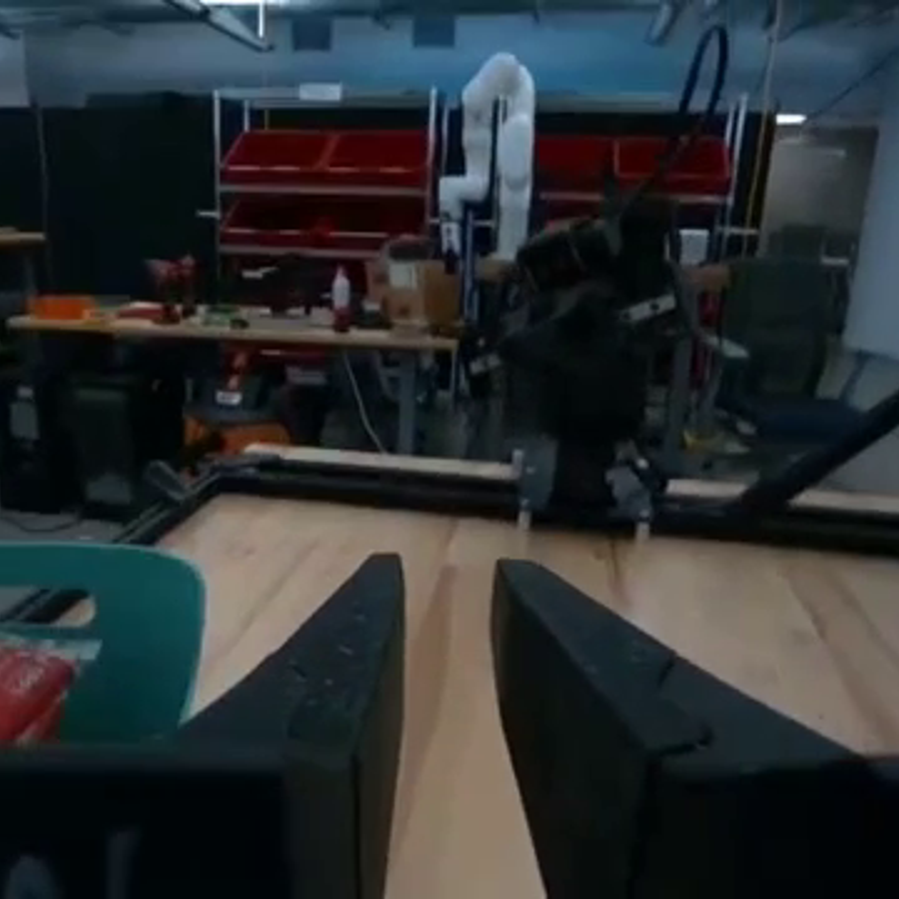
Estimate the straight-line distance from the gripper tips to the basket located at [118, 600]. In centimeters, please. Just the number.

32

